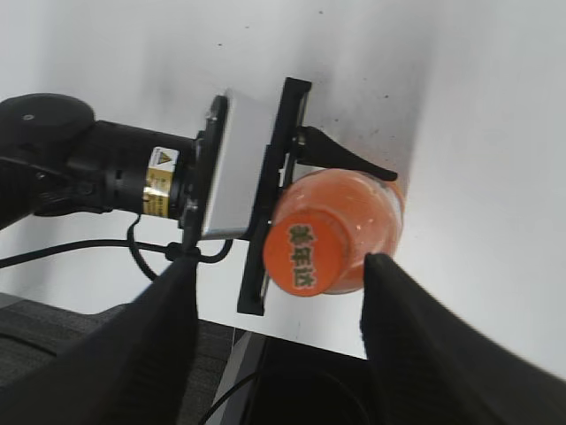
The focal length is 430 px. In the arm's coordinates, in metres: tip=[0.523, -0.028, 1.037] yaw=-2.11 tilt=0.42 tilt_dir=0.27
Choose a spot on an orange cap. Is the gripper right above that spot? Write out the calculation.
Orange cap: at (305, 248)
Going straight down, the gripper lands at: (321, 239)
Error right in the picture ≈ -0.007 m
Error up in the picture ≈ -0.004 m
Picture right, in the arm's axes = (cos(yaw), sin(yaw)) = (cos(-2.11), sin(-2.11)) = (-0.513, -0.858)
Picture up, in the arm's axes = (-sin(yaw), cos(yaw)) = (0.858, -0.513)
Move = error right × picture right + error up × picture up = -0.007 × (-0.513, -0.858) + (-0.004) × (0.858, -0.513) = (0.000, 0.008) m
Target = tip + move = (0.523, -0.028) + (0.000, 0.008) = (0.523, -0.020) m
Distance to move = √(0.000² + 0.008²) = 0.008 m
Lined up (within 0.02 m)? 0.008 < 0.02, so yes
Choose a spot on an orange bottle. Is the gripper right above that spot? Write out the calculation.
Orange bottle: at (337, 216)
Going straight down, the gripper lands at: (321, 239)
Error right in the picture ≈ 0.004 m
Error up in the picture ≈ 0.007 m
Picture right, in the arm's axes = (cos(yaw), sin(yaw)) = (cos(-2.11), sin(-2.11)) = (-0.513, -0.858)
Picture up, in the arm's axes = (-sin(yaw), cos(yaw)) = (0.858, -0.513)
Move = error right × picture right + error up × picture up = 0.004 × (-0.513, -0.858) + 0.007 × (0.858, -0.513) = (0.004, -0.007) m
Target = tip + move = (0.523, -0.028) + (0.004, -0.007) = (0.527, -0.035) m
Distance to move = √(0.004² + (-0.007)²) = 0.008 m
Lined up (within 0.02 m)? 0.008 < 0.02, so yes
